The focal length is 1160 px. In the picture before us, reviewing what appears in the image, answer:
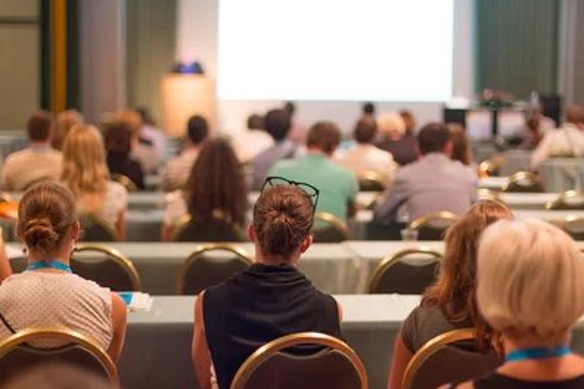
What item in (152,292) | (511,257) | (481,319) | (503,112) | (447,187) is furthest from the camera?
(503,112)

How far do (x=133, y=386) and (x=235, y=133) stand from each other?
14.6 m

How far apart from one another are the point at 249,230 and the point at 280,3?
1547cm

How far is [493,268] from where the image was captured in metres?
2.21

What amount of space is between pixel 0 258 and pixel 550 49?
635 inches

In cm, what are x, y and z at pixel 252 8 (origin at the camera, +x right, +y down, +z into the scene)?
(-63, -302, 1877)

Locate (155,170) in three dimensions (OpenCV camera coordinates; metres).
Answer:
(-1.43, -0.26, 12.16)

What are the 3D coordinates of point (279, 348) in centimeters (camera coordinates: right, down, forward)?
(-3, 38, 288)

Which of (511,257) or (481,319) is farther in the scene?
(481,319)

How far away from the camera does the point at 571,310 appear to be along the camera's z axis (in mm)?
2191

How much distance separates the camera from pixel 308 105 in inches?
736

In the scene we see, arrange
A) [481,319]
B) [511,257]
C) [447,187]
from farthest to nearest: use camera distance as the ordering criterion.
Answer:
[447,187] → [481,319] → [511,257]

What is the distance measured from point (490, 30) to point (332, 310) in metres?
16.7

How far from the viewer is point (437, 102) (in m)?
19.2

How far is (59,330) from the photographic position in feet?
9.75

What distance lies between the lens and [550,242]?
7.15 feet

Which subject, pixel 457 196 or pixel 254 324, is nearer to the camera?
pixel 254 324

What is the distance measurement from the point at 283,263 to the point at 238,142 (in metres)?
9.44

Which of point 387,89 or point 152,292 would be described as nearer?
point 152,292

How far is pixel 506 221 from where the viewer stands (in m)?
2.35

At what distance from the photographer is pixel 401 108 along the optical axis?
18.9m

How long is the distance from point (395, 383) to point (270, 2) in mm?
15942

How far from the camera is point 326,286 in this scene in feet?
17.8
